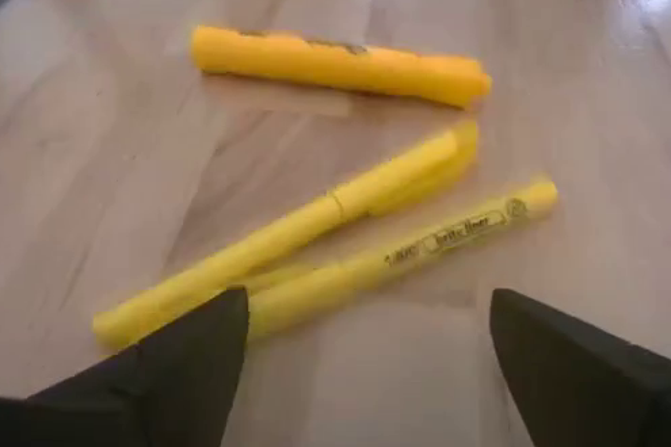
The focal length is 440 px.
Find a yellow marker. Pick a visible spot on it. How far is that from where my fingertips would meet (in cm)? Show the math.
Where the fingertips would meet: at (374, 308), depth ~ 10.9 cm
Yellow marker: at (448, 80), depth ~ 15.6 cm
Forward = object depth - fingertip depth = 15.6 - 10.9 = 4.7 cm
Right of the fingertips ~ 3.1 cm
Down from the fingertips ~ -7.3 cm
Straight-line distance = sqrt(forward**2 + right**2 + down**2) = sqrt(4.7**2 + 3.1**2 + (-7.3)**2) = 9.2 cm
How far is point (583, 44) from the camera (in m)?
0.187
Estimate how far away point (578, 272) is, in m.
0.123
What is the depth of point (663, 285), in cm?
12.1
